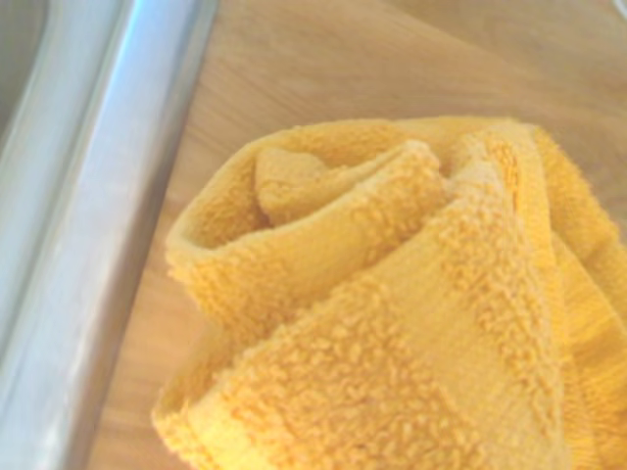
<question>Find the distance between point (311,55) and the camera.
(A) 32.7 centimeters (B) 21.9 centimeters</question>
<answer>(B)</answer>
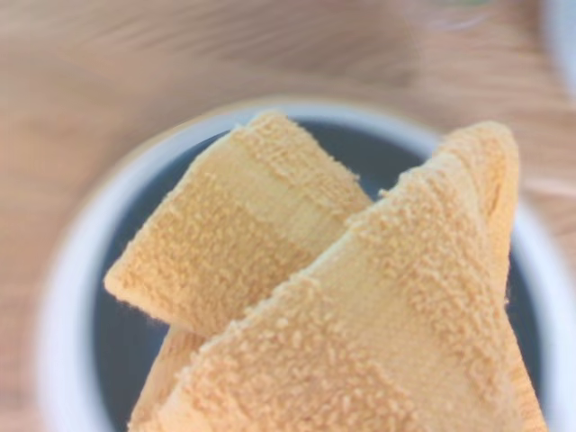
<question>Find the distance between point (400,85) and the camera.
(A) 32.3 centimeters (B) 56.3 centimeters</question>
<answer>(A)</answer>
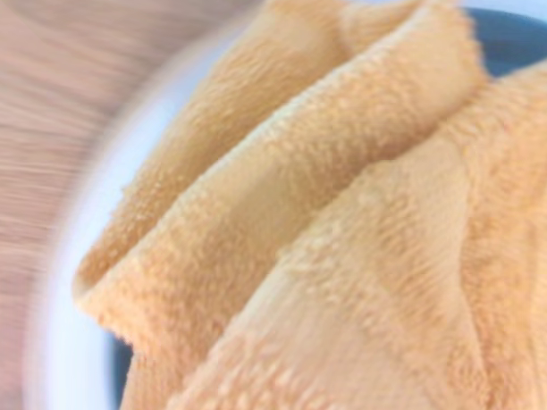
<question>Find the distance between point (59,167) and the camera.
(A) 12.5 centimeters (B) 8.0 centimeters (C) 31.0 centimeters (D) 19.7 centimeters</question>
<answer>(D)</answer>
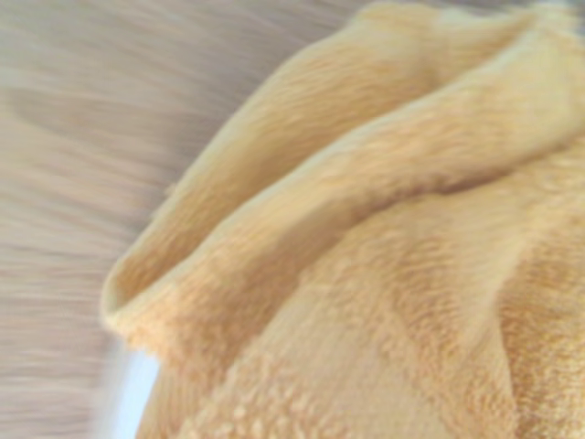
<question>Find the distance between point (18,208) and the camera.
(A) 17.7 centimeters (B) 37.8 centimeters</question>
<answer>(A)</answer>
